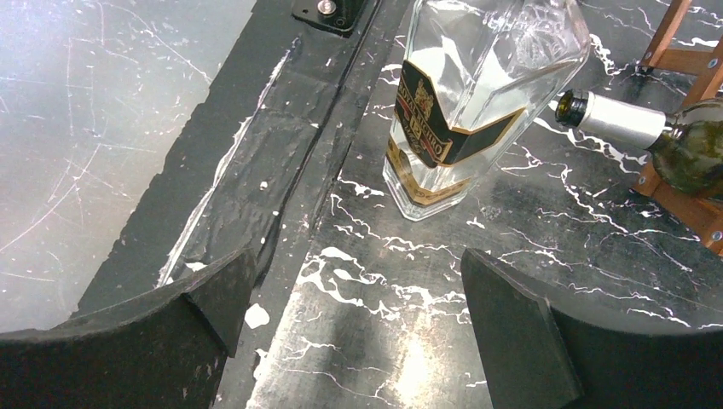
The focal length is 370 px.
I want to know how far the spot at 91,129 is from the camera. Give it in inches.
About 13.6 inches
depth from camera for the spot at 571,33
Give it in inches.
About 6.3 inches
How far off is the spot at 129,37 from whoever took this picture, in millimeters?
About 384 millimeters
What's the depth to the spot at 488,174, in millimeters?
About 351 millimeters
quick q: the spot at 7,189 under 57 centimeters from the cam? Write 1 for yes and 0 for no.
1
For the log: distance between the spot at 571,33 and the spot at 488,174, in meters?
About 0.197 meters
